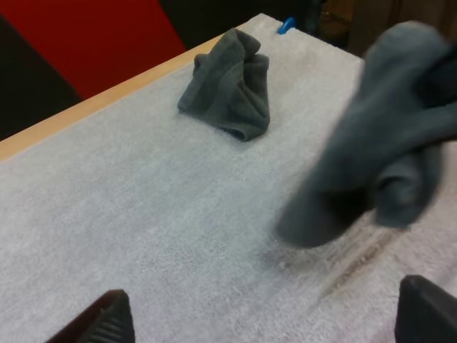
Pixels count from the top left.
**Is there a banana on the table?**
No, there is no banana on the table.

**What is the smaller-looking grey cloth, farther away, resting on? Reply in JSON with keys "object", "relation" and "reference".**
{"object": "grey cloth", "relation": "on", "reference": "table"}

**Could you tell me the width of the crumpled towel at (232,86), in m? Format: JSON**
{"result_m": 0.111}

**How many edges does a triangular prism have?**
Nine edges

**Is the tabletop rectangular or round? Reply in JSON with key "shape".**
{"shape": "rectangular"}

